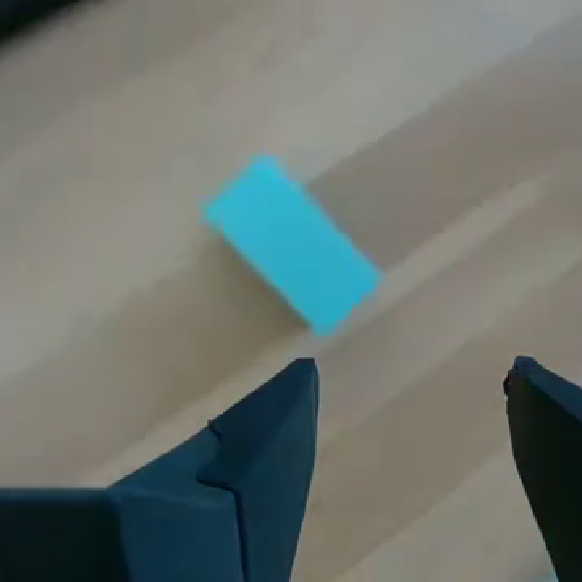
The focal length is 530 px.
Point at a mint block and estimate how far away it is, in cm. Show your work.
Location: (291, 243)
Endpoints: (231, 180), (353, 307)
Size in the image = √((353 - 231)² + (307 - 180)²) = 176 px
Physical size ≈ 6.3 cm
Depth = focal length · physical size / size in the image = 530 · 6.3 / 176 = 19.0 cm
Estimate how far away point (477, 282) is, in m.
0.23
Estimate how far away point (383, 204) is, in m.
0.22
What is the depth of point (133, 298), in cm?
20.4
